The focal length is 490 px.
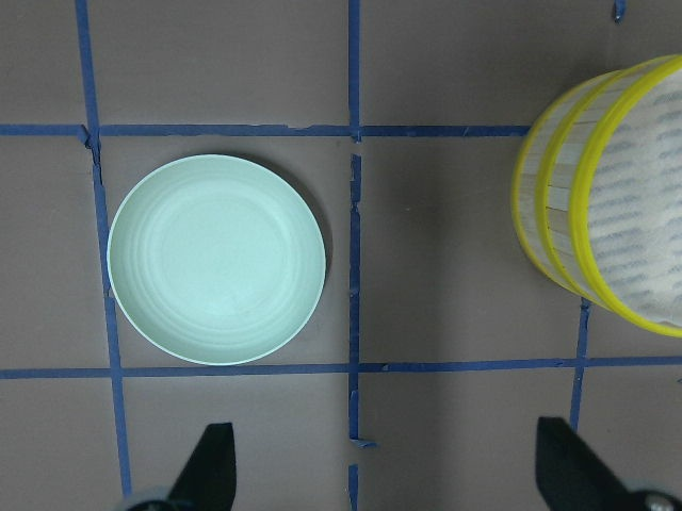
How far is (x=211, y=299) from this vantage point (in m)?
0.489

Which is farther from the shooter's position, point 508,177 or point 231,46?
point 508,177

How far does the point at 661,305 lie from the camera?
0.423 m

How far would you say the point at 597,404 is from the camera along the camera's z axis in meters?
0.540

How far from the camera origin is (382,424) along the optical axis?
1.744 feet

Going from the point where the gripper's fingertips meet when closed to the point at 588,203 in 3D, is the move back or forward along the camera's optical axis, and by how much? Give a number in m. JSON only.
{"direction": "forward", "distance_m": 0.242}

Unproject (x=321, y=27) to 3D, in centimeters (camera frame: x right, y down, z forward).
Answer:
(-2.1, -20.9, 44.9)

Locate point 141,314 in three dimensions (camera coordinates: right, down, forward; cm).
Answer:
(-19.5, 5.5, 47.5)

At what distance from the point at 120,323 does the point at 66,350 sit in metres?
0.063

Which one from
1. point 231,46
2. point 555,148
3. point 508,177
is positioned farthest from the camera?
point 508,177

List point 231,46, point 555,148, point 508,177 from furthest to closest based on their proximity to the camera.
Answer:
point 508,177 > point 231,46 > point 555,148

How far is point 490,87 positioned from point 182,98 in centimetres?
28.8

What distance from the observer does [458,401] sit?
0.531m

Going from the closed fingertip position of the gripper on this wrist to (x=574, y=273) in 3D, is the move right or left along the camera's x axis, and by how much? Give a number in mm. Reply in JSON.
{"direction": "right", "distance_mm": 176}

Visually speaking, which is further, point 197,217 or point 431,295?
point 431,295

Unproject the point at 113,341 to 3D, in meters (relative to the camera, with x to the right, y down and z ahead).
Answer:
(-0.232, 0.084, 0.498)

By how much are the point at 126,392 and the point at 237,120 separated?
0.298 m

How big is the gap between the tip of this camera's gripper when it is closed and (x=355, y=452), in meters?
0.407

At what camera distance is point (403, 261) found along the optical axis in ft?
1.632

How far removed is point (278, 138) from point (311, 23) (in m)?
0.107

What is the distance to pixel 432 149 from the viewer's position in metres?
0.476

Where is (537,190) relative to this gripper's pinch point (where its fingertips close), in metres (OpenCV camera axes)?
(0.156, -0.116, 0.269)

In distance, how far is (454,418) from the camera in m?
0.535

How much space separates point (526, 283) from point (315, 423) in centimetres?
26.5

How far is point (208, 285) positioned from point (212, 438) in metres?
0.364

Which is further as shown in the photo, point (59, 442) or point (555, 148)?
point (59, 442)

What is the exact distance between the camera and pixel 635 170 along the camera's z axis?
40.0 centimetres
